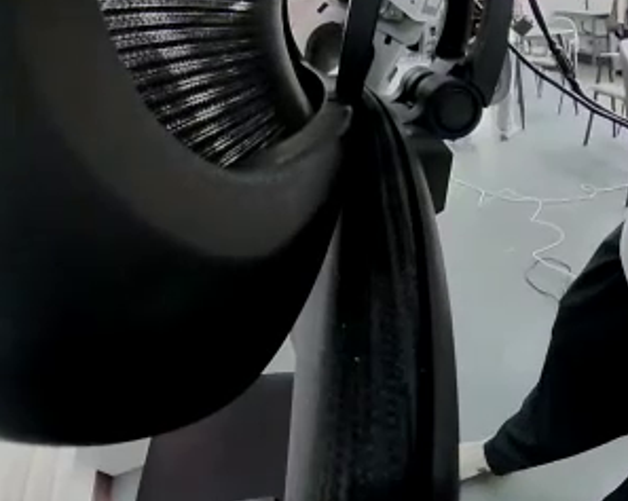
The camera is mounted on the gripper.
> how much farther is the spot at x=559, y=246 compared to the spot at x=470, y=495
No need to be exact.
0.6 m
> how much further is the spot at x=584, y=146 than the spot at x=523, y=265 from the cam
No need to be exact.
0.6 m
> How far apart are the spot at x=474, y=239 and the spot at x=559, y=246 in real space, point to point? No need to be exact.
0.4 m
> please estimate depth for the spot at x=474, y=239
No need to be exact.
1.5 m
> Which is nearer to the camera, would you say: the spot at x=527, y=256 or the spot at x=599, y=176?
the spot at x=527, y=256
